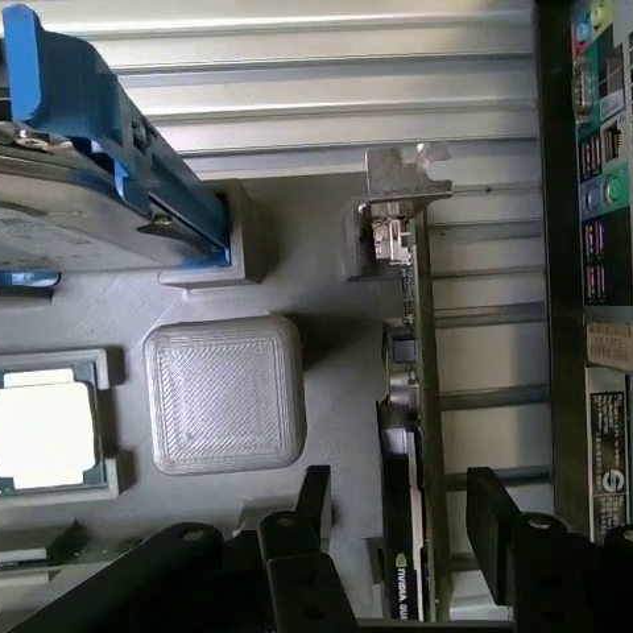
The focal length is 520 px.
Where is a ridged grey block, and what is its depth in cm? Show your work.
Pixel: (222, 393)
Opposite edges: (149, 402), (302, 389)
Size in pixels = √((302 - 149)² + (402 - 389)²) = 154 px
Physical size ≈ 2.8 cm
Depth = focal length × physical size / size in pixels = 520 × 2.8 / 154 = 9.5 cm
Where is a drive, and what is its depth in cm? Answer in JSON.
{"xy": [71, 173], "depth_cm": 9.9}
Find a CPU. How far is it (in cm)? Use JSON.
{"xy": [44, 429], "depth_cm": 21.4}
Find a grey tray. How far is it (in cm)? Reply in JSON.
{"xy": [317, 264], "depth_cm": 23.6}
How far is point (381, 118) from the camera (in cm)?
24.2
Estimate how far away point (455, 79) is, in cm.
24.3
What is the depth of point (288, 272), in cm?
23.6
